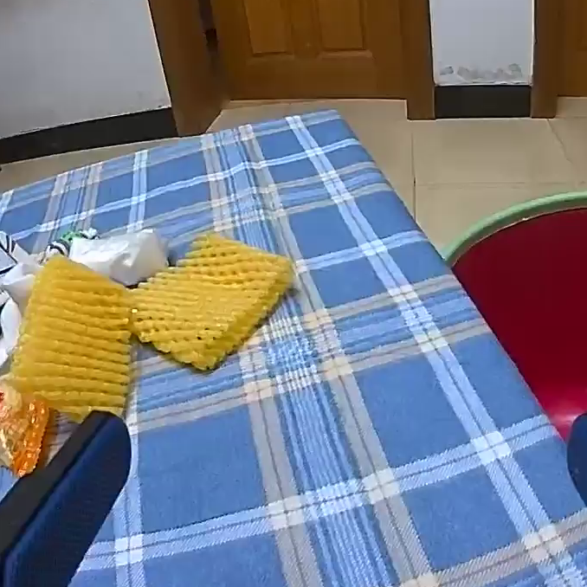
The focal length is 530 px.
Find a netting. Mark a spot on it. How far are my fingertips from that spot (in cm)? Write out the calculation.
Where the fingertips would meet: at (350, 410), depth ≈ 12.9 cm
Netting: at (206, 312), depth ≈ 26.9 cm
Forward = object depth - fingertip depth = 26.9 - 12.9 = 14.0 cm
Right of the fingertips ≈ -7.3 cm
Down from the fingertips ≈ -1.1 cm
Total distance = √(forward² + right² + down²) = √(14.0² + (-7.3)² + (-1.1)²) = 15.8 cm
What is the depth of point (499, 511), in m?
0.179
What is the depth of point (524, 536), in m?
0.169
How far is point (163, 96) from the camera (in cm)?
192.0
